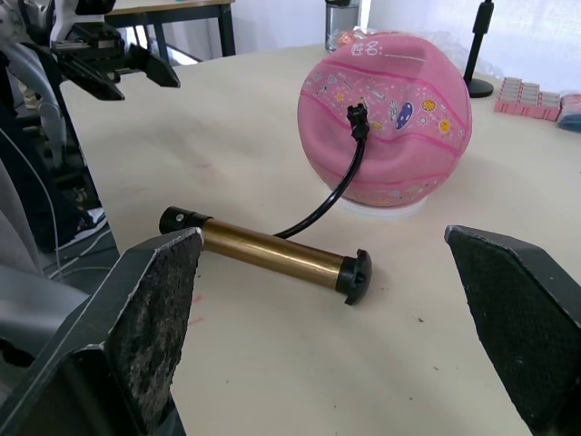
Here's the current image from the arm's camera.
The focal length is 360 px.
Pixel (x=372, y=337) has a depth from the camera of 0.259 m.
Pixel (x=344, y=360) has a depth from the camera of 0.246 m.
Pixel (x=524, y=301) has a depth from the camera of 0.070 m.
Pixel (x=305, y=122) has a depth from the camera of 0.360 m.
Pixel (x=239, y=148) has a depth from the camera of 0.497 m.
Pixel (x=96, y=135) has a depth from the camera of 0.537 m.
